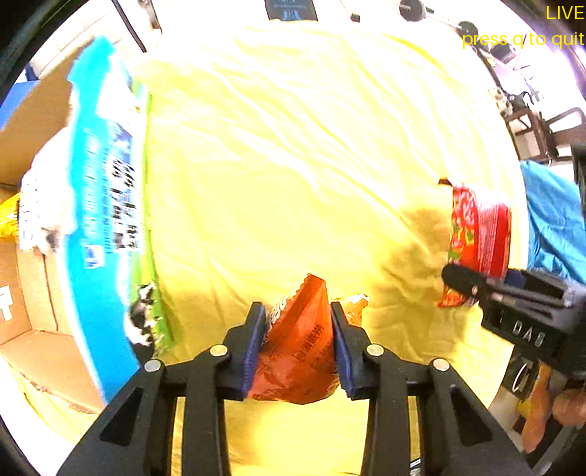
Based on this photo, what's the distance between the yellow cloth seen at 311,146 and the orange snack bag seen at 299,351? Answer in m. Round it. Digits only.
0.14

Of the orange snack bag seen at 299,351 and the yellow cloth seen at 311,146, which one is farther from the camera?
yellow cloth

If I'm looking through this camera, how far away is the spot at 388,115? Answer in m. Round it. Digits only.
0.16

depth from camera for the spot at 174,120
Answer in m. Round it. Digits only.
0.14

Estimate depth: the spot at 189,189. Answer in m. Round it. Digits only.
0.15

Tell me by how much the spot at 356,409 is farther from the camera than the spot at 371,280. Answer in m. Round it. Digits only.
0.03

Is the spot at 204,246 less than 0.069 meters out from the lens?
no

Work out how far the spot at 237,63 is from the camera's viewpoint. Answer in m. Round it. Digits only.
0.14

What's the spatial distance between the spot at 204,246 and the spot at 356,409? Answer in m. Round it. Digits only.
0.24

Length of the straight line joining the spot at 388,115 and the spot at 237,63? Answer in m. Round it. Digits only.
0.14

